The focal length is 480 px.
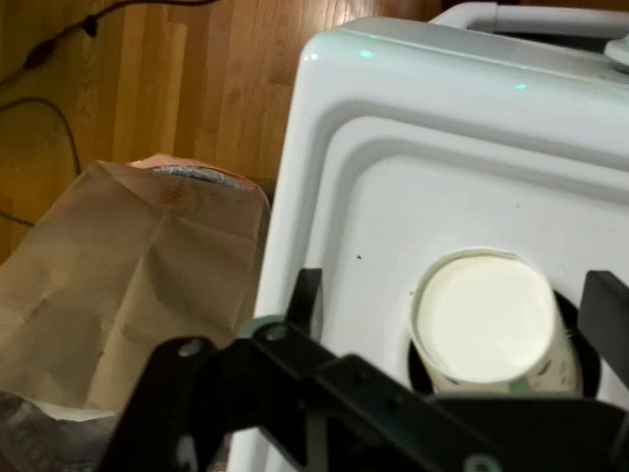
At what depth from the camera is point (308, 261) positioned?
0.256 meters

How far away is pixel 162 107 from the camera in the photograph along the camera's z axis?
4.222 ft

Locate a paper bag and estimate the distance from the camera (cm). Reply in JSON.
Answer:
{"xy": [152, 282], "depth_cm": 45.9}

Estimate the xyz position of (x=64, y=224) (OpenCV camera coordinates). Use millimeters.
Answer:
(-251, -12, 513)

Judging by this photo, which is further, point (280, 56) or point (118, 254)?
point (280, 56)

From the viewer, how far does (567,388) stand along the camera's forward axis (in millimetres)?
213

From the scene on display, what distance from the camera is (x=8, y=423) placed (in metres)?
0.476

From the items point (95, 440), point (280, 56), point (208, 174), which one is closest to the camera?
point (95, 440)

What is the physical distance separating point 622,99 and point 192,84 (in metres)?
1.188

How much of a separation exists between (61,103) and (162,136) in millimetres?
305

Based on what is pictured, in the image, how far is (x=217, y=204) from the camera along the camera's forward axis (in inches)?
25.09

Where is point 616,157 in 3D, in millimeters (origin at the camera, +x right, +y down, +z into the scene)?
(136, -35, 206)

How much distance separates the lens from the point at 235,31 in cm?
120.9

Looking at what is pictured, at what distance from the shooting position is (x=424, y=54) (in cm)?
22.4

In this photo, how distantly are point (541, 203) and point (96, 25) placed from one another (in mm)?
1377

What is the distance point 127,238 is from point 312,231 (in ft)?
1.022

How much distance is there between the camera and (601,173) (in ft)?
0.702

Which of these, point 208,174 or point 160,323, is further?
point 208,174
